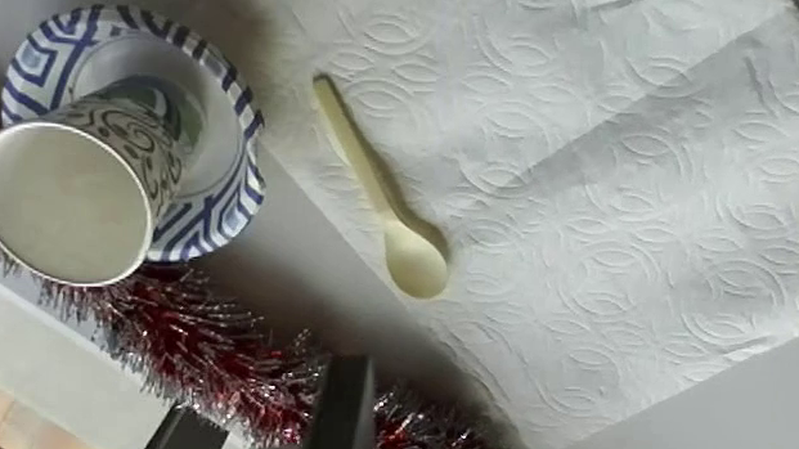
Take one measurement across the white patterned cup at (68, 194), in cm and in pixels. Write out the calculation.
Physical size ≈ 11.1 cm
Edge pixels: (31, 270), (127, 79)
Apparent size = √((127 − 31)² + (270 − 79)²) = 214 px
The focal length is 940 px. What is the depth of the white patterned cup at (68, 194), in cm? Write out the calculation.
Depth = focal length × physical size / apparent size = 940 × 11.1 / 214 = 48.8 cm
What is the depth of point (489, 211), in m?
0.547
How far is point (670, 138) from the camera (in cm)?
50.7
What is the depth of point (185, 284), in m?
0.583
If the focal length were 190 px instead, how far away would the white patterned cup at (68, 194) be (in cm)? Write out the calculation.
Depth = focal length × physical size / apparent size = 190 × 11.1 / 214 = 9.9 cm
